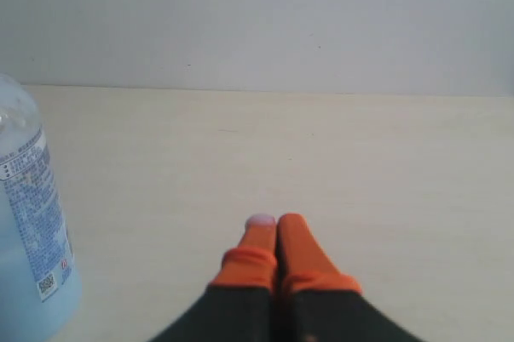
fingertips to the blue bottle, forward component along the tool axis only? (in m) Counting only the direction the gripper points, the blue bottle is ahead of the jaw tips by 0.132 metres.
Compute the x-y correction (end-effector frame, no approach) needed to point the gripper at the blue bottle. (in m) The end effector points straight at the blue bottle after shifting 0.156 metres left and 0.124 metres down.
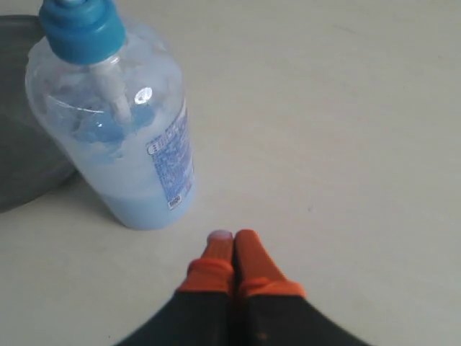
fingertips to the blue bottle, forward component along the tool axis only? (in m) Counting only the direction the gripper points, the blue bottle is ahead of the jaw tips by 0.080 metres.
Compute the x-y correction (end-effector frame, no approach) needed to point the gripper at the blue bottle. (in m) The end effector points straight at the blue bottle after shifting 0.063 metres left and 0.044 metres up.
